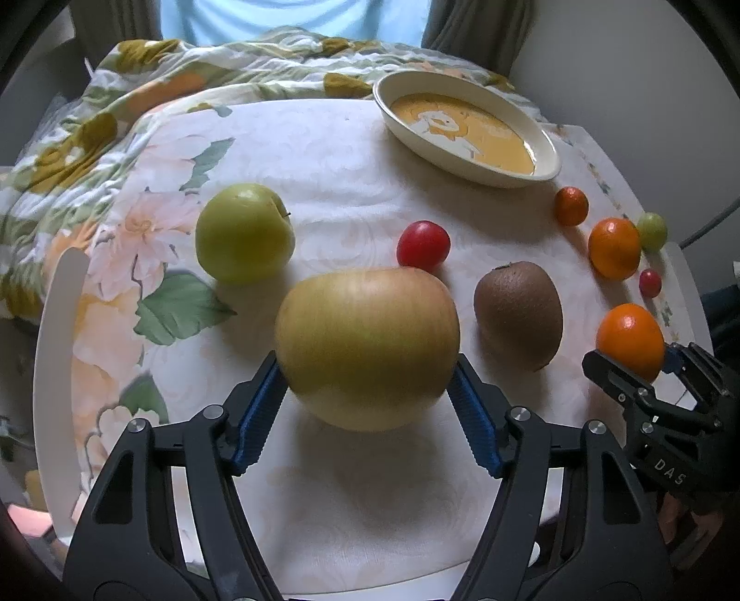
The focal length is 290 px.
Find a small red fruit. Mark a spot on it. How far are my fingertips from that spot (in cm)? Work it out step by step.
Where the fingertips would meet: at (368, 357), depth: about 13.1 cm
Small red fruit: at (425, 242), depth: about 15.7 cm
Ahead = object depth - fingertip depth = 15.7 - 13.1 = 2.6 cm
Right of the fingertips: about 3.2 cm
Down from the fingertips: about -5.7 cm
Straight-line distance = sqrt(ahead^2 + right^2 + down^2) = sqrt(2.6^2 + 3.2^2 + (-5.7)^2) = 7.0 cm
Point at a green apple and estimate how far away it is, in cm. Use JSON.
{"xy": [245, 238], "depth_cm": 12.1}
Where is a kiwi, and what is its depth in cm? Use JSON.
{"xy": [517, 307], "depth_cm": 13.1}
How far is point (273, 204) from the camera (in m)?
0.132
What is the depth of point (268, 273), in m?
0.140
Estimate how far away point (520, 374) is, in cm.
15.1
